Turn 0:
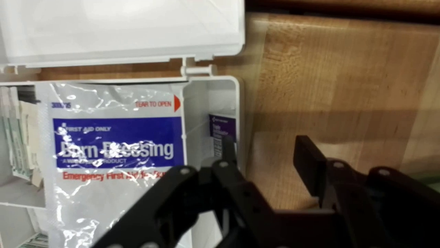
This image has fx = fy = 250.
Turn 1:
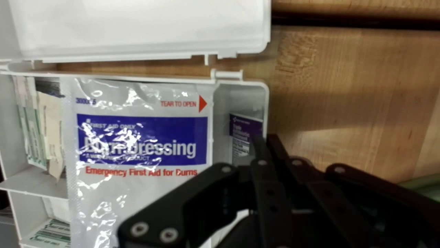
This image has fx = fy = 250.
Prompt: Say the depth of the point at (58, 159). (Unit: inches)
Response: 9.2

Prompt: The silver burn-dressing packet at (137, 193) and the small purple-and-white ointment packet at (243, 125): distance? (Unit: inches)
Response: 3.5

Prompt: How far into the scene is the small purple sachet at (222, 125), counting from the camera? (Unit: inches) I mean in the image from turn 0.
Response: 7.7

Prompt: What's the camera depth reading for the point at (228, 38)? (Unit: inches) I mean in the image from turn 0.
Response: 7.4

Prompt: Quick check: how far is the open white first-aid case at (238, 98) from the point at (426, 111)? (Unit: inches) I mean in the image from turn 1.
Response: 5.1

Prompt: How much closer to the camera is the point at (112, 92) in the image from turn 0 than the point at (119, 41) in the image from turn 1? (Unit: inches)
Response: 1.5

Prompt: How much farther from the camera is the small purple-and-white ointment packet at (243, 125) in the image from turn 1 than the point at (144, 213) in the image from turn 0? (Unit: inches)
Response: 3.8

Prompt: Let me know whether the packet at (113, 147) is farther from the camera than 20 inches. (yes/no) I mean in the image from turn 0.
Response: No.

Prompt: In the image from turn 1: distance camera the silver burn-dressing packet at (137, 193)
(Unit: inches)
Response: 7.0

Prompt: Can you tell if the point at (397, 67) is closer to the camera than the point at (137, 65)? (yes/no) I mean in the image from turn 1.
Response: Yes.

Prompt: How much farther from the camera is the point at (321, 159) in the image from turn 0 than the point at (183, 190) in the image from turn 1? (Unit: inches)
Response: 1.1

